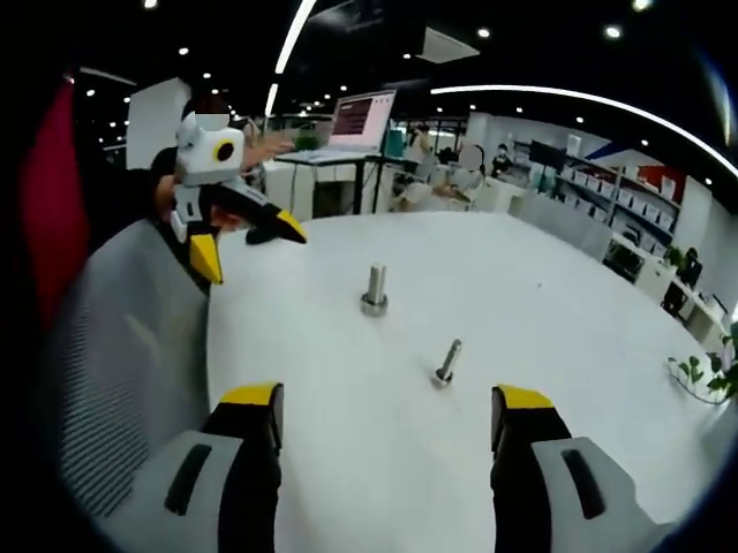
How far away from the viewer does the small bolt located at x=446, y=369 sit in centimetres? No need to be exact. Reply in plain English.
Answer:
I'd say 22 cm.
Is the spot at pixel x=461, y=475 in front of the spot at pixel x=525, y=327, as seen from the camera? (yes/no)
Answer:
yes
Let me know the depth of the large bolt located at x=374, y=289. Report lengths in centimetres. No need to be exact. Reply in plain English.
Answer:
Roughly 30 cm from the viewpoint.
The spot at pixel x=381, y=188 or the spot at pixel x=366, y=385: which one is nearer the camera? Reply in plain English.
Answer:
The spot at pixel x=366, y=385 is closer to the camera.
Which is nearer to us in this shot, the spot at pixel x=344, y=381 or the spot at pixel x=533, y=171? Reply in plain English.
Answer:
That's the spot at pixel x=344, y=381.
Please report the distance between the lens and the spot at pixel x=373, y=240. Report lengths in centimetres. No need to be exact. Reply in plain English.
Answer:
Approximately 54 cm.
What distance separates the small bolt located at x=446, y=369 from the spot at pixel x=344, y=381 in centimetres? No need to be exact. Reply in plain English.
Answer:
~10 cm
